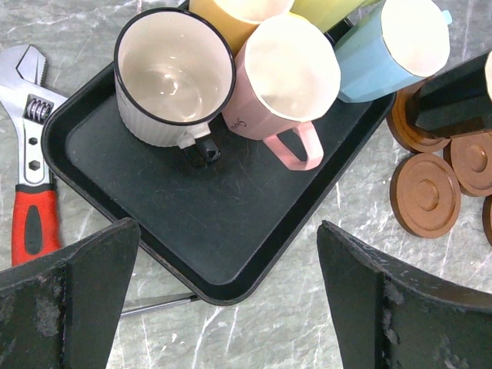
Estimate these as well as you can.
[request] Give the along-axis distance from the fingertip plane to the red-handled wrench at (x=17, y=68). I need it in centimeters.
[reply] 17.3 cm
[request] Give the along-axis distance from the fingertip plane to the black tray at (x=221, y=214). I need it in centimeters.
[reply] 11.2 cm
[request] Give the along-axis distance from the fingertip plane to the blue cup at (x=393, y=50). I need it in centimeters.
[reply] 19.6 cm
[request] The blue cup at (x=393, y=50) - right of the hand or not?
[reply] yep
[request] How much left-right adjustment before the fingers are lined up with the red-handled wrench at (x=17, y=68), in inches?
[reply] 7.3 in left
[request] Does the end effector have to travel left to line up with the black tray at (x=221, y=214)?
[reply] yep
